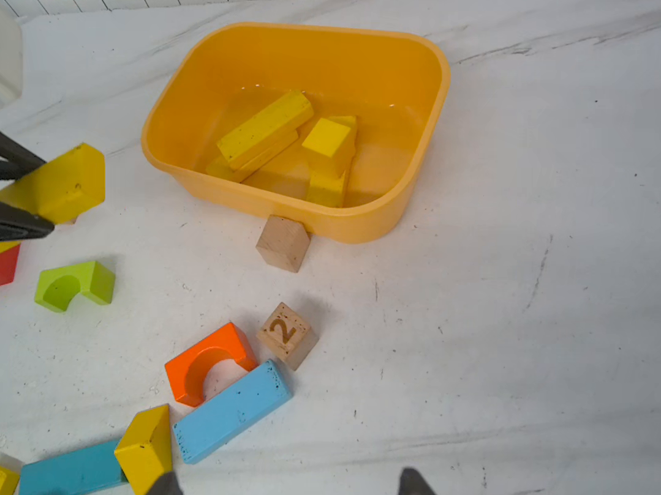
Identify the one closer to the camera: pixel column 424, row 92 or pixel column 356, row 2. Answer in a sentence. Pretty sure it's pixel column 424, row 92.
Tell me if pixel column 646, row 371 is farther away than pixel column 385, row 142. Answer yes or no. No
Between pixel column 480, row 489 and pixel column 519, row 48, which is further from where the shot was taken? Tell me briefly. Pixel column 519, row 48, by depth.
What depth would a depth sensor at the camera report for pixel column 329, row 465? Tell me briefly. Roughly 27.4 cm from the viewpoint.
